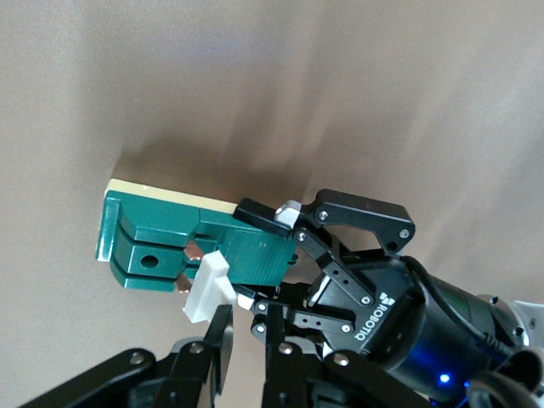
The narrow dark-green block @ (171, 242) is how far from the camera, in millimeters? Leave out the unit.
172
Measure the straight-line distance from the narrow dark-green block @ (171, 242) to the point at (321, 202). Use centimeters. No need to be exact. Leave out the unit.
9
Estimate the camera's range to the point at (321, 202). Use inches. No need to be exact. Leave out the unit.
7
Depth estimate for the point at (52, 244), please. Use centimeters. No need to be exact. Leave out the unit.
20
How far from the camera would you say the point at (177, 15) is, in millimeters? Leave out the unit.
165
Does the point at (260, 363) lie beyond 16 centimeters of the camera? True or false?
True
